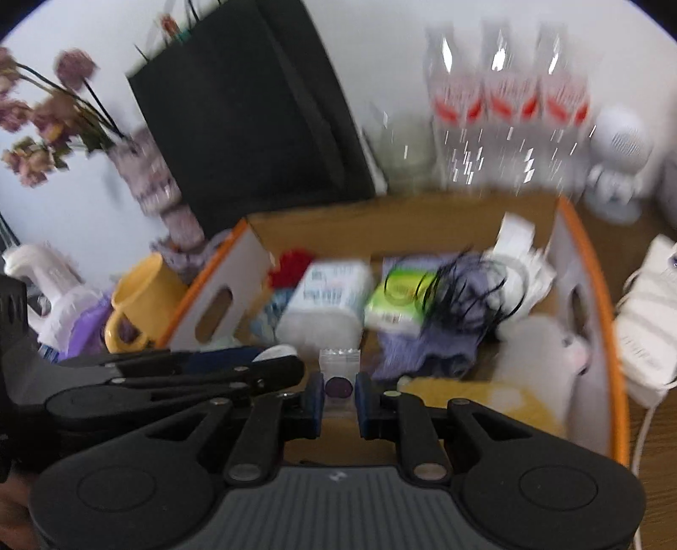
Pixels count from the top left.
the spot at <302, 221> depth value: 32 centimeters
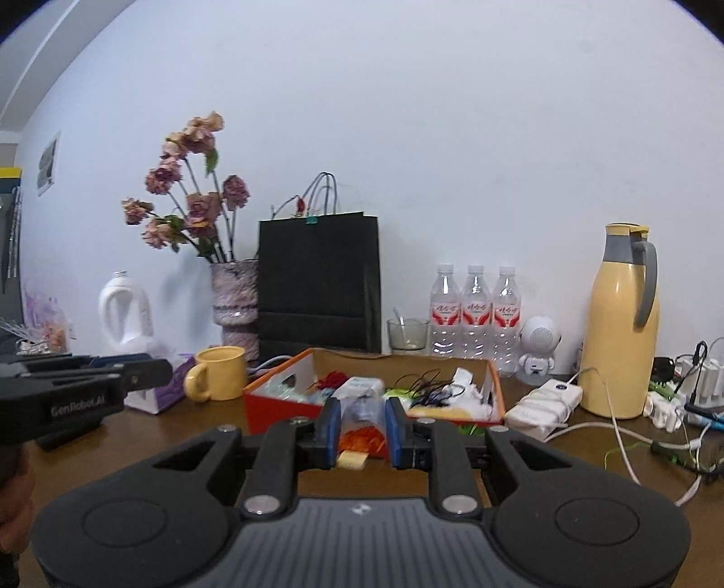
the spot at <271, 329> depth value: 71 centimeters
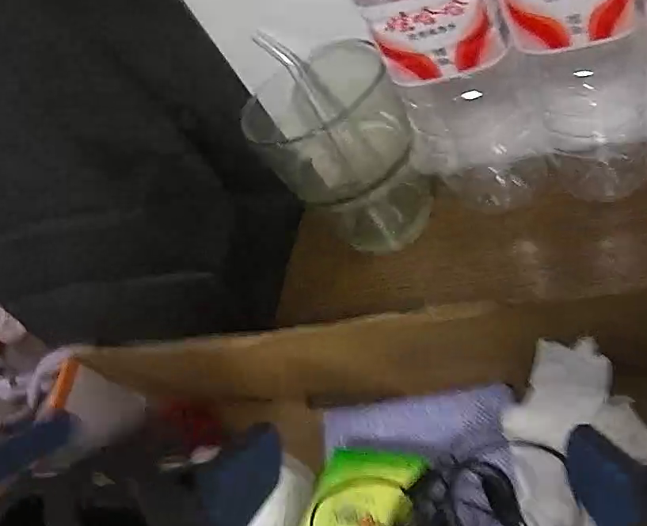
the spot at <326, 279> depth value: 37 centimeters
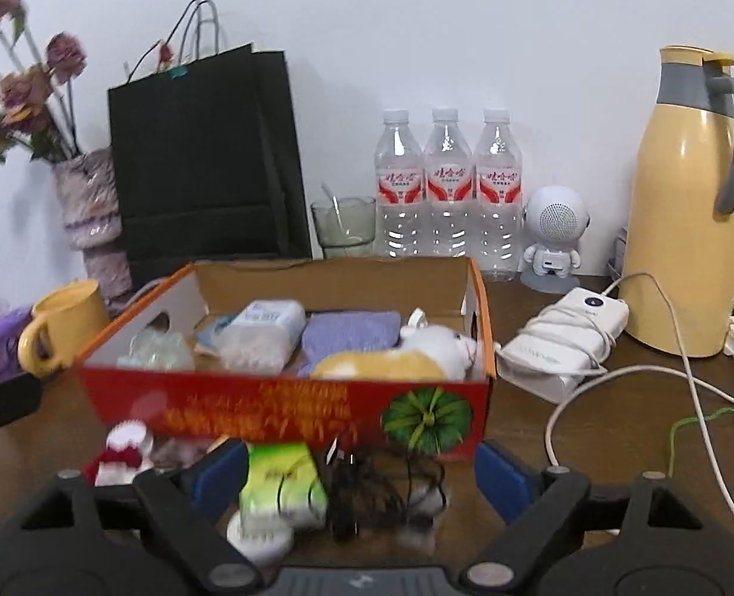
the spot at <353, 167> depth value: 59 centimeters
